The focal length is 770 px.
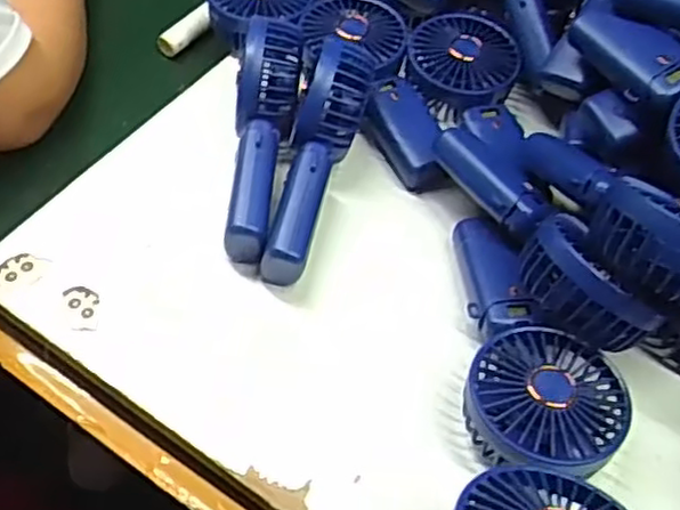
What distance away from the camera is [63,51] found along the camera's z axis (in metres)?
0.60

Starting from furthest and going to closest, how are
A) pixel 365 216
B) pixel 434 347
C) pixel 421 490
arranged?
1. pixel 365 216
2. pixel 434 347
3. pixel 421 490

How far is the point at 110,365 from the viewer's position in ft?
1.54

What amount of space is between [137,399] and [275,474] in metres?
0.10

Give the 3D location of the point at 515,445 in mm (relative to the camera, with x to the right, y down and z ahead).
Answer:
(91, 99, 404)

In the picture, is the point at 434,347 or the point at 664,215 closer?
the point at 664,215

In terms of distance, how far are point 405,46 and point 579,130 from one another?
0.506 ft

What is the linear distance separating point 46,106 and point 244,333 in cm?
25.6

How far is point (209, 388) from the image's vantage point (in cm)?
46.6

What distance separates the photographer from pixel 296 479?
431 mm

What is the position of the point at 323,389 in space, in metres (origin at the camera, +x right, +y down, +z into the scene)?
(-0.010, 0.082, 0.471)

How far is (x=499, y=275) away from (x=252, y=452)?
0.614 ft

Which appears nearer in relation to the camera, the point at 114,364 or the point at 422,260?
the point at 114,364

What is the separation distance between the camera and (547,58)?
1.865 ft

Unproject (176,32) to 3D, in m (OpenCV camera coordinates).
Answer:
(-0.145, -0.196, 0.674)

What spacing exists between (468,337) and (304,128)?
0.18m

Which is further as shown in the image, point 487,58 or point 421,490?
point 487,58

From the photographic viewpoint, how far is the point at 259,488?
427mm

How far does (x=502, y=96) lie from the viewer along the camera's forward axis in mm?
607

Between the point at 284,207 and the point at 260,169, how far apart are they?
3.9 centimetres

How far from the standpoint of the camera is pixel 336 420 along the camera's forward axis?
18.05 inches

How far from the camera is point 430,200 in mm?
563

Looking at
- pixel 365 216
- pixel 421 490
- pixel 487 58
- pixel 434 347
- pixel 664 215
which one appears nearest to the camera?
pixel 664 215
